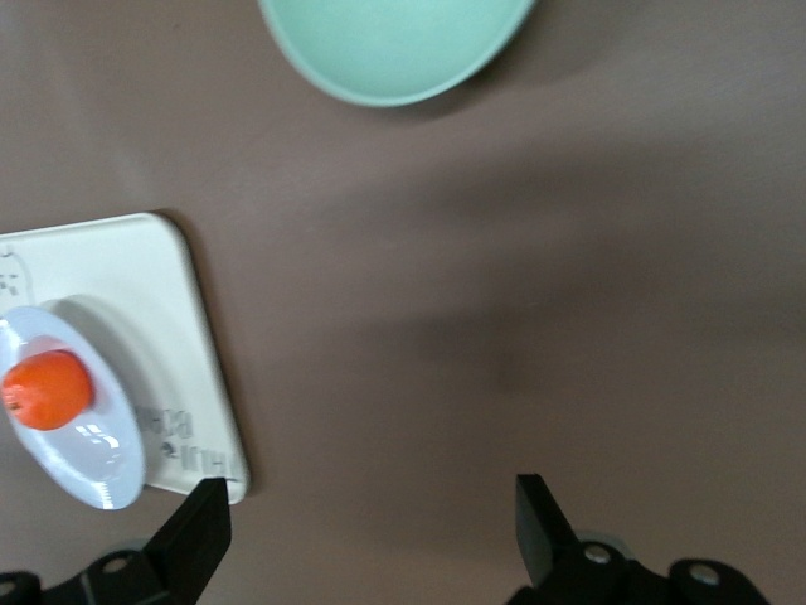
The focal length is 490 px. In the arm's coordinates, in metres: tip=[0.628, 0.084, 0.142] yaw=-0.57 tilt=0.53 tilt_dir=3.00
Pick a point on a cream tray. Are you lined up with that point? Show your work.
Cream tray: pixel (153, 316)
Spot straight below the gripper: (499, 335)
Offset right in the picture ≈ -0.305 m
Offset up in the picture ≈ -0.034 m, ignoring height (the point only appears above the landing spot because of the viewpoint)
Picture right, in the arm's axes = (cos(yaw), sin(yaw)) = (cos(-0.57), sin(-0.57)) = (0.842, -0.540)
Picture up, in the arm's axes = (-sin(yaw), cos(yaw)) = (0.540, 0.842)
Move = offset right × picture right + offset up × picture up = -0.305 × (0.842, -0.540) + (-0.034) × (0.540, 0.842) = (-0.275, 0.136) m
New position = tip + move = (0.628, 0.084) + (-0.275, 0.136) = (0.353, 0.220) m
Length of the move = √((-0.275)² + 0.136²) = 0.307 m
Lined up (within 0.02 m)? 0.307 ≥ 0.02, so no
